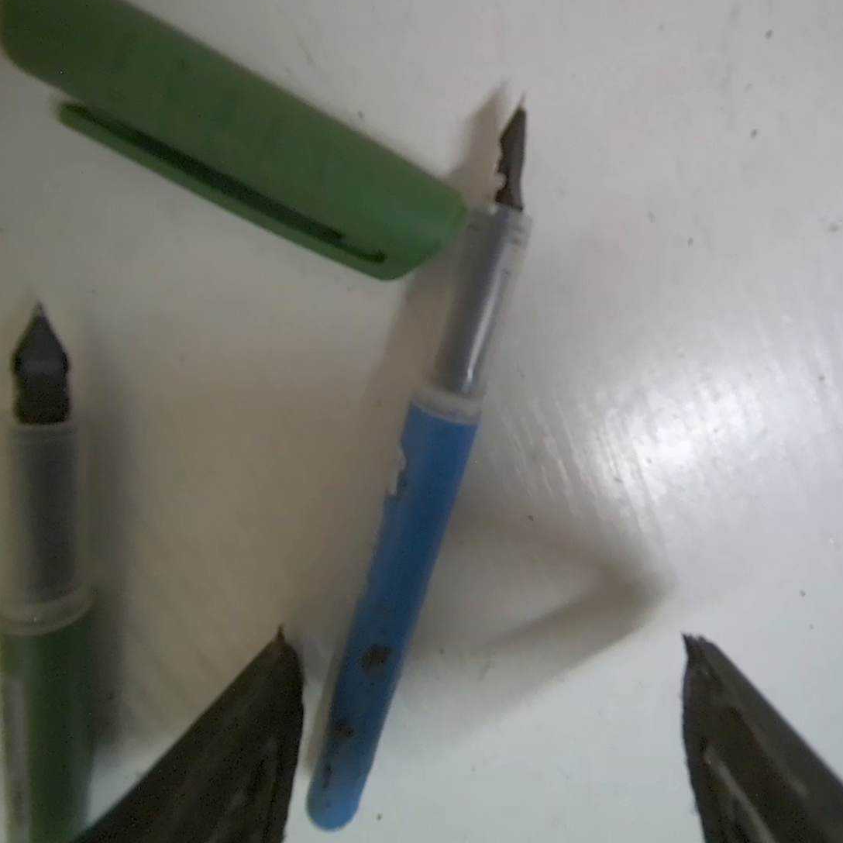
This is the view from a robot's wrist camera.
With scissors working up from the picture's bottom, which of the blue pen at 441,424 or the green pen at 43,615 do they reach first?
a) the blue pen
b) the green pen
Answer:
b
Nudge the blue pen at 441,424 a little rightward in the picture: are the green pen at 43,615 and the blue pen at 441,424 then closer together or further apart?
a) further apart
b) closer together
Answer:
a
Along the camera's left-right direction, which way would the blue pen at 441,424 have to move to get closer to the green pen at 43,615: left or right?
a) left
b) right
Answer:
a
